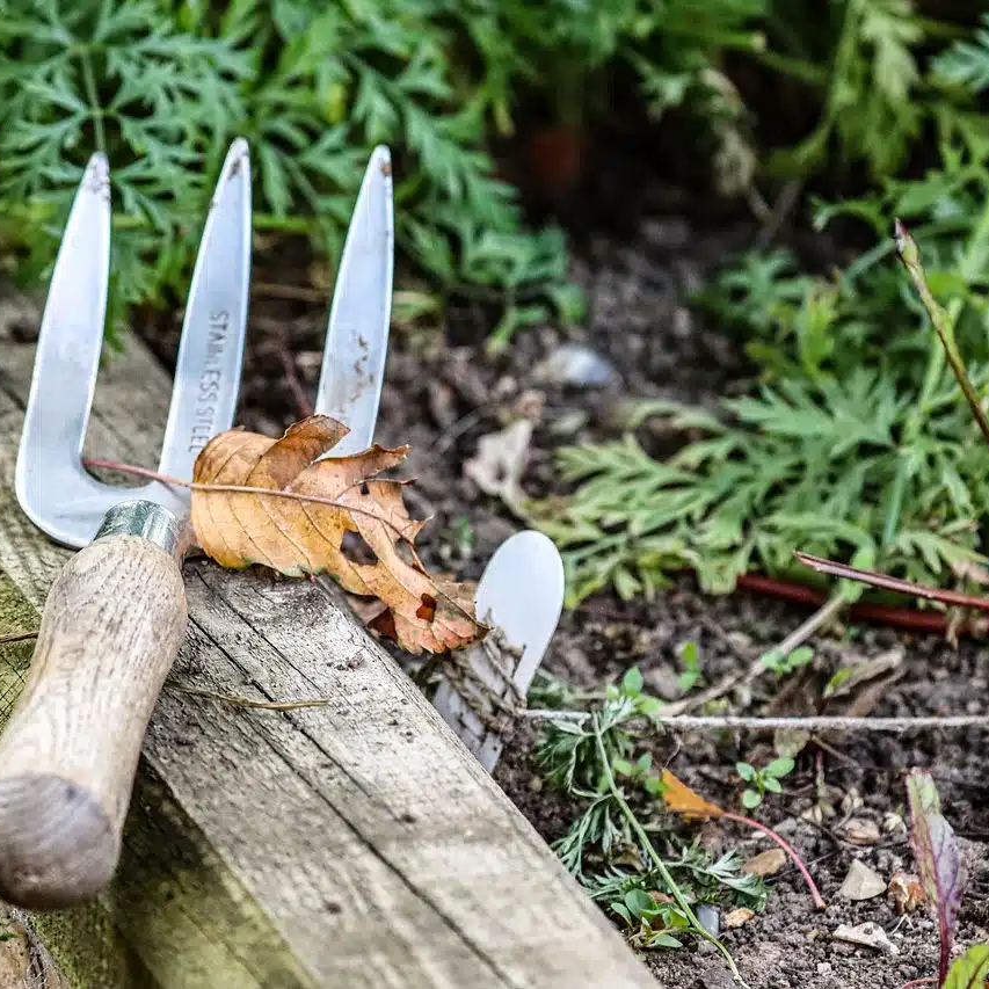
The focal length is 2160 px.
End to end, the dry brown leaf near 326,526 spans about 9 centimeters.
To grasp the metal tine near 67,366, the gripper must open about 2 centimeters.
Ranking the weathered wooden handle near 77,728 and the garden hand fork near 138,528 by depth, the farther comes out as the garden hand fork.
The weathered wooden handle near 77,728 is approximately 3 centimeters in width.
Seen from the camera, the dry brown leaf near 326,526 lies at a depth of 61 centimeters.
